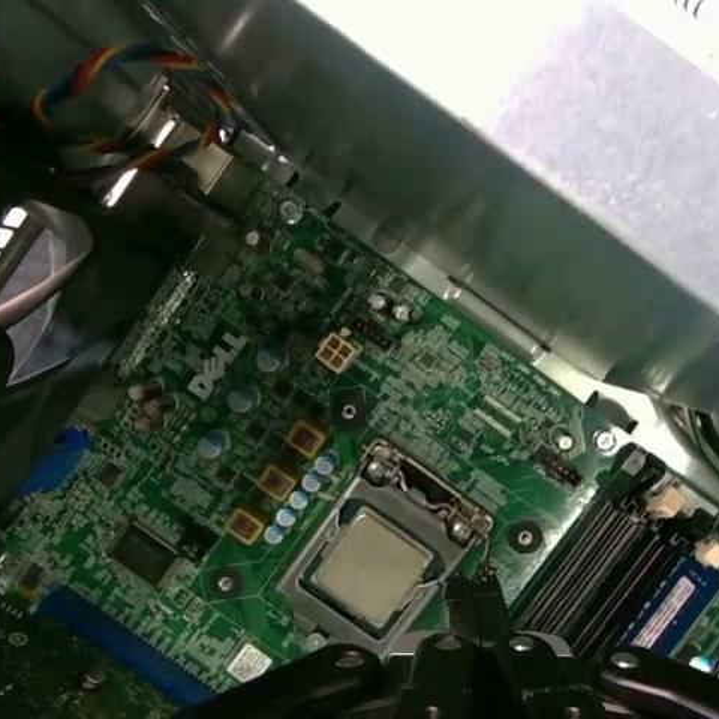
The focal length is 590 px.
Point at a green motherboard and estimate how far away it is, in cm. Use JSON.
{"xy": [285, 358], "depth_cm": 20.4}
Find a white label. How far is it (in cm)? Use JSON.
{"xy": [685, 587], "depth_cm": 18.9}
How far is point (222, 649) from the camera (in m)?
0.21
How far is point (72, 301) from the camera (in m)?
0.14
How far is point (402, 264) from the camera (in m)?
0.21
